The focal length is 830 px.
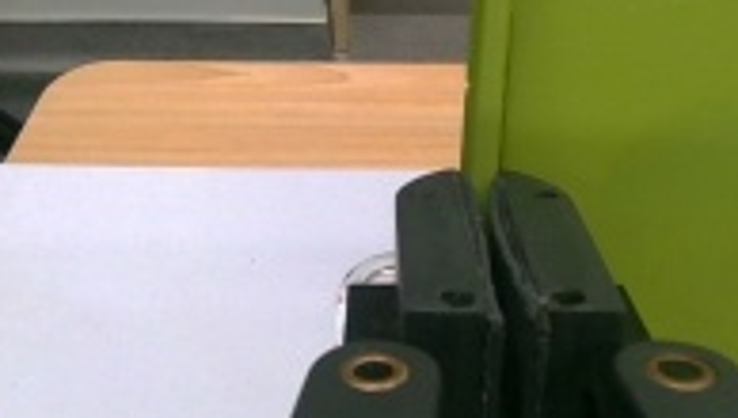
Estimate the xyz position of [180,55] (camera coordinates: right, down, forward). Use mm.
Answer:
(-326, -268, 1435)

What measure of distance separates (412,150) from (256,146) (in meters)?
0.061

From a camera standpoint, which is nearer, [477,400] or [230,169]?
[477,400]

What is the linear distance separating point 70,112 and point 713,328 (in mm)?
280

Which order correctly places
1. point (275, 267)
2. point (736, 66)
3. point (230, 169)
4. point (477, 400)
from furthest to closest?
point (230, 169) → point (275, 267) → point (736, 66) → point (477, 400)

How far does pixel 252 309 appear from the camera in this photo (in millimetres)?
242

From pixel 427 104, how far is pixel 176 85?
10.8 cm

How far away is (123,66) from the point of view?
36.6 centimetres

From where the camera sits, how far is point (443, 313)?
3.07 inches

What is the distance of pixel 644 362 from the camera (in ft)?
0.235

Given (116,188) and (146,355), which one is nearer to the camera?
(146,355)

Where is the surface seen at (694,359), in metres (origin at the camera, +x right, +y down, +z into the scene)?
(0.029, 0.013, 0.072)

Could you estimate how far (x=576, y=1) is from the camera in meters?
0.134

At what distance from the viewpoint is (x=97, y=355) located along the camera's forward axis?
231 millimetres

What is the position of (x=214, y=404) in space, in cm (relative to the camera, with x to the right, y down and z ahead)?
(-4.0, 5.1, 21.9)

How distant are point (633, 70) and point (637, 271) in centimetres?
3.4

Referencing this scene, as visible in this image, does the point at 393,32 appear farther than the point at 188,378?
Yes

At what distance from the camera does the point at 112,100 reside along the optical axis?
349mm

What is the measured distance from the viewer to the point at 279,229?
0.265 meters

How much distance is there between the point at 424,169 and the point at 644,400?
23.9 centimetres

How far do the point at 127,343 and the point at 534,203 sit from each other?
164 mm

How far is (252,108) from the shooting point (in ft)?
1.122

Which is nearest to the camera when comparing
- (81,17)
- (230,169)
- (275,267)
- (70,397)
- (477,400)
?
(477,400)
